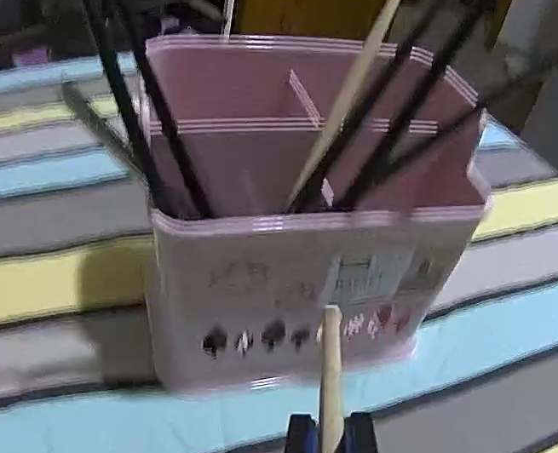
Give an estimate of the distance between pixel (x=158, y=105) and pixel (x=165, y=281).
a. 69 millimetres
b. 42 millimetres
a
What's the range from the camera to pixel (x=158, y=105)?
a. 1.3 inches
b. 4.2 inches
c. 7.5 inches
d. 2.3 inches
c
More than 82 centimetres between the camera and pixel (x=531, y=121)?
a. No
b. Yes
b
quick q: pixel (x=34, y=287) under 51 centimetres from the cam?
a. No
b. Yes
b
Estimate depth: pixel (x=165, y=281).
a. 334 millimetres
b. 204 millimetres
b
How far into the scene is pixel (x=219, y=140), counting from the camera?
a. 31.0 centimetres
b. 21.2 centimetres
b
